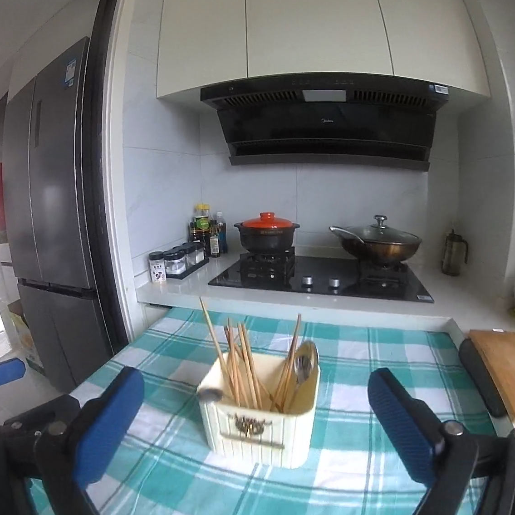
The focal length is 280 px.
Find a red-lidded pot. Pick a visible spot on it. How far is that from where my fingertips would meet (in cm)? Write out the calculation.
Where the fingertips would meet: at (257, 363), depth ≈ 12.9 cm
Red-lidded pot: at (268, 233), depth ≈ 99.2 cm
Forward = object depth − fingertip depth = 99.2 − 12.9 = 86.3 cm
Right of the fingertips ≈ 4.7 cm
Down from the fingertips ≈ -22.6 cm
Distance = √(forward² + right² + down²) = √(86.3² + 4.7² + (-22.6)²) = 89.3 cm
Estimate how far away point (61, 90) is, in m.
0.702
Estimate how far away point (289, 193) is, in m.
1.248
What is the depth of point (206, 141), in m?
1.265
